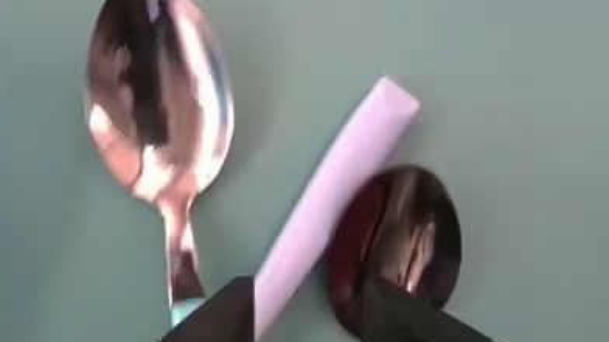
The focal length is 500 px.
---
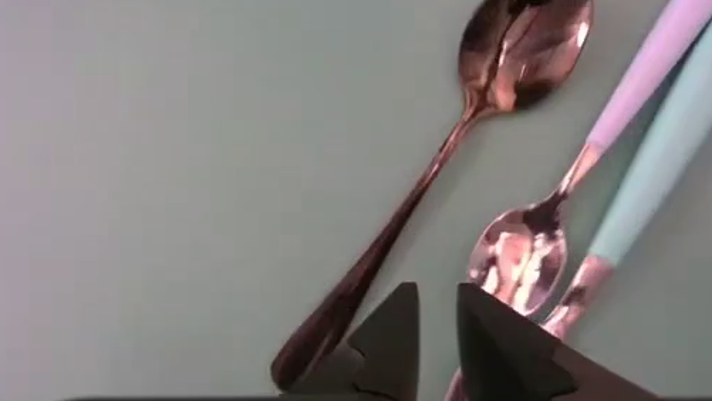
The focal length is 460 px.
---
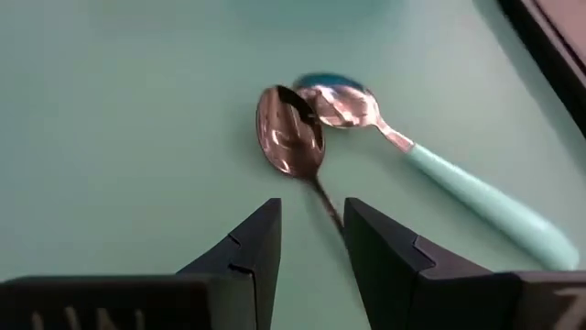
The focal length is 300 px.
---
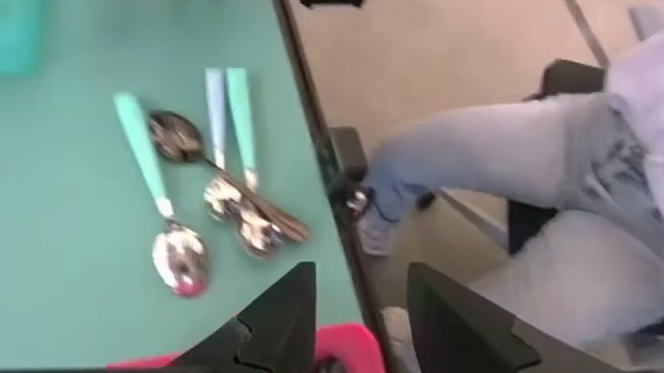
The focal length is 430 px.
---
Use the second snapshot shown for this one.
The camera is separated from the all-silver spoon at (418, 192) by 15.8 cm.
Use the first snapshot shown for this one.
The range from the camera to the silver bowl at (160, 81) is 13.4 cm.
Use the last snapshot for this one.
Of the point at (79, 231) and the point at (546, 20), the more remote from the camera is the point at (546, 20).
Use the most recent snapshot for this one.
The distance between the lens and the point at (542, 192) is 76.9 cm.
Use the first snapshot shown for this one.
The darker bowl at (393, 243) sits 13.7 cm from the camera.
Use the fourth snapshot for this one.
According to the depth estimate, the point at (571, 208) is 74.4 cm from the camera.
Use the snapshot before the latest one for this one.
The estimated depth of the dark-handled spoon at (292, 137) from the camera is 16.6 cm.
